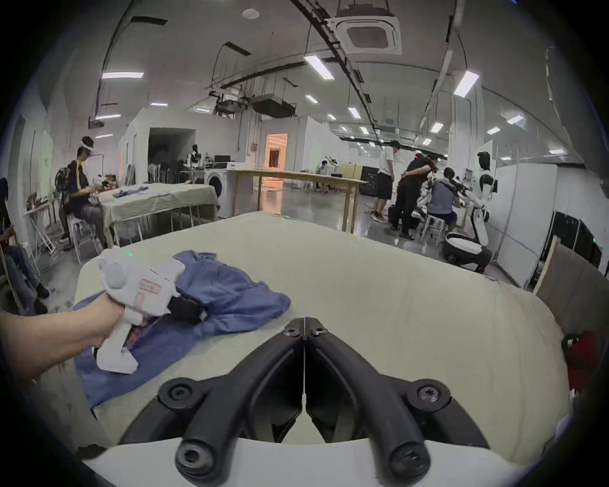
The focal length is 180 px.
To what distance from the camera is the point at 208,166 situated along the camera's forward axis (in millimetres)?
2405

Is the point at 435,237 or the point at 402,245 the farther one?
the point at 435,237

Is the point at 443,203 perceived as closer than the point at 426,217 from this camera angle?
Yes

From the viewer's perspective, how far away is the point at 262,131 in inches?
270.81

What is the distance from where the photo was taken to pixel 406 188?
93.77 inches

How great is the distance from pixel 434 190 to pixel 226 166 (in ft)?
10.173

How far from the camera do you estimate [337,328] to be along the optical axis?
0.355m

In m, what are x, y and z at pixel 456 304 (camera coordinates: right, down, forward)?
(0.500, 0.200, 0.429)

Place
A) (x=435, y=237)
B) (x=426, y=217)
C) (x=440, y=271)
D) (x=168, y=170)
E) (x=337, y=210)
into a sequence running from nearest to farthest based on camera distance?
(x=440, y=271) → (x=426, y=217) → (x=435, y=237) → (x=337, y=210) → (x=168, y=170)

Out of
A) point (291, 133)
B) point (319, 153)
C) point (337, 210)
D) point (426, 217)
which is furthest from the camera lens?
point (319, 153)

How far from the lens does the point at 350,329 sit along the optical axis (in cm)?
35.4

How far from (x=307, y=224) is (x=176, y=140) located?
767.9cm

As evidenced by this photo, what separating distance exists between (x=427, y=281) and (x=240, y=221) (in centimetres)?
99.0

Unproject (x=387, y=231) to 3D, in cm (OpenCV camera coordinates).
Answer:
(145.3, -21.8, 292.9)

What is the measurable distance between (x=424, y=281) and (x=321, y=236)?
1.709 feet

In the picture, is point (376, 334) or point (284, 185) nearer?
point (376, 334)

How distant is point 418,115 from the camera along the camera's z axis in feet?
18.298

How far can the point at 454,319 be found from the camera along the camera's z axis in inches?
14.48

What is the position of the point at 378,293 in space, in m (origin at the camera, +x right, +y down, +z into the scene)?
(0.217, 0.146, 0.486)

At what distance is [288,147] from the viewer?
665.8cm

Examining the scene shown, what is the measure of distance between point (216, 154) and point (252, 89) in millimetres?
3128

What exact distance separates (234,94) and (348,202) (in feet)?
22.739

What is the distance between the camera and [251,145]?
682.4cm
